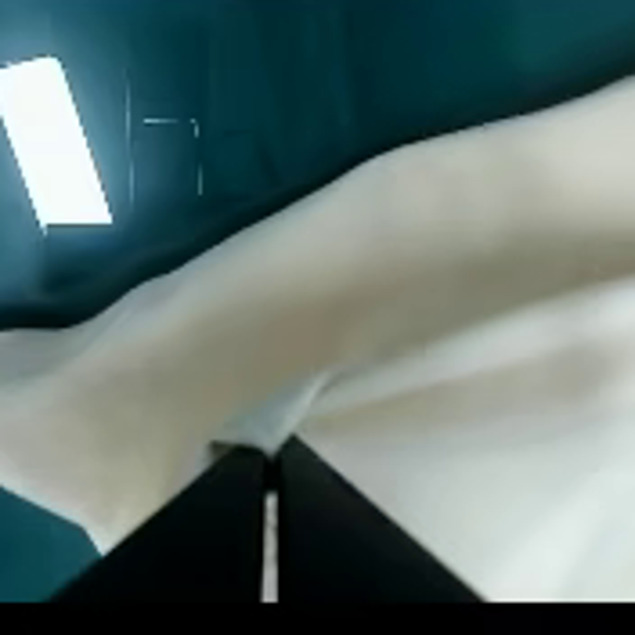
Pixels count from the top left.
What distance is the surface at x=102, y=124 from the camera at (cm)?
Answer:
21.9
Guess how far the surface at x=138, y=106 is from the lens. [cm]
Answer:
21.9
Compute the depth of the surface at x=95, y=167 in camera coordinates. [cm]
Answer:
22.1
